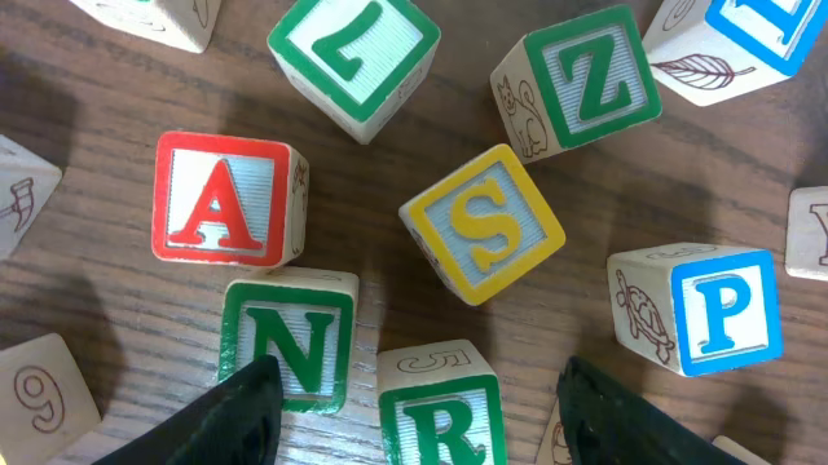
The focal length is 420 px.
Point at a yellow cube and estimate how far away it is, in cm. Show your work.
Position in the image: (481, 221)
Opposite edges: (431, 261), (537, 191)
Size in pixels = √((537 - 431)² + (261 - 191)²) = 127 px
Physical size ≈ 3.1 cm
Distance from the camera = focal length × physical size / size in pixels = 420 × 3.1 / 127 = 10.3 cm
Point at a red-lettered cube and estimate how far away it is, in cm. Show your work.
Position in the image: (230, 180)
Opposite edges: (226, 264), (235, 138)
Size in pixels = √((235 - 226)² + (264 - 138)²) = 126 px
Physical size ≈ 2.9 cm
Distance from the camera = focal length × physical size / size in pixels = 420 × 2.9 / 126 = 9.7 cm
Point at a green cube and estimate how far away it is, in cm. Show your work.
Position in the image: (289, 320)
Opposite edges: (221, 331), (352, 345)
Size in pixels = √((352 - 221)² + (345 - 331)²) = 132 px
Physical size ≈ 3.0 cm
Distance from the camera = focal length × physical size / size in pixels = 420 × 3.0 / 132 = 9.5 cm
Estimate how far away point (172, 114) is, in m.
0.121
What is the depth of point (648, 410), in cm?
6.8
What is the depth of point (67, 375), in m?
0.116
